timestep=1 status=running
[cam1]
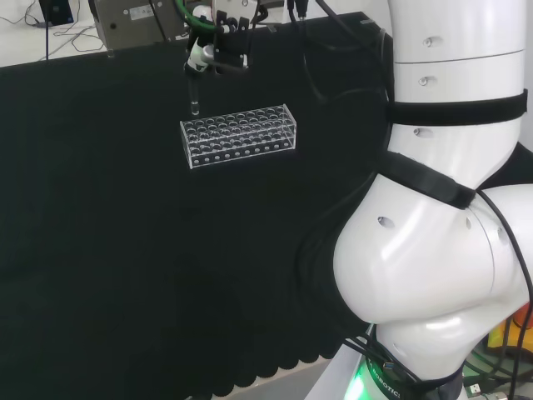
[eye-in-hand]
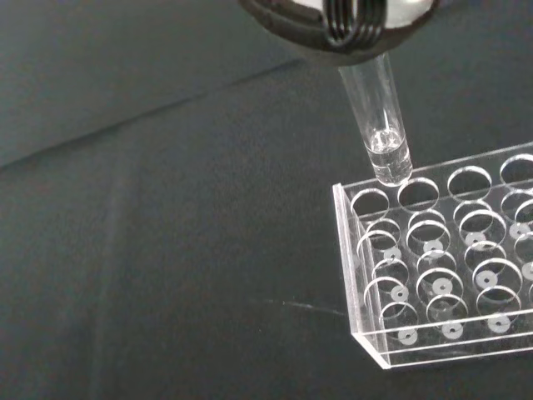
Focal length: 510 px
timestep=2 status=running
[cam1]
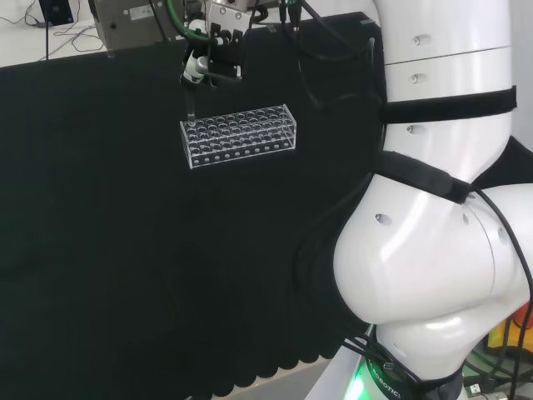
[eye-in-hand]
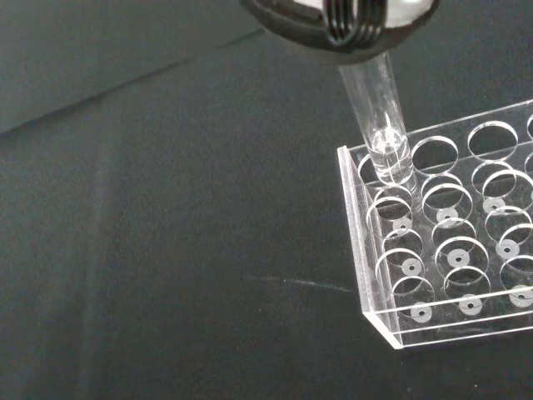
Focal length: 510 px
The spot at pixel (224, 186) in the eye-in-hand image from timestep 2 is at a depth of 353 mm.
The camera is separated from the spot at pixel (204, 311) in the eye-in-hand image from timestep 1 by 350 mm.
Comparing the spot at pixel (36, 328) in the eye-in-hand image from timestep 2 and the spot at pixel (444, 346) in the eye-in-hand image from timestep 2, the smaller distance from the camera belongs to the spot at pixel (444, 346) in the eye-in-hand image from timestep 2.
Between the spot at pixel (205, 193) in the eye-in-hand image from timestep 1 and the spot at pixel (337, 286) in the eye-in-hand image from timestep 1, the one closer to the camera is the spot at pixel (337, 286) in the eye-in-hand image from timestep 1.
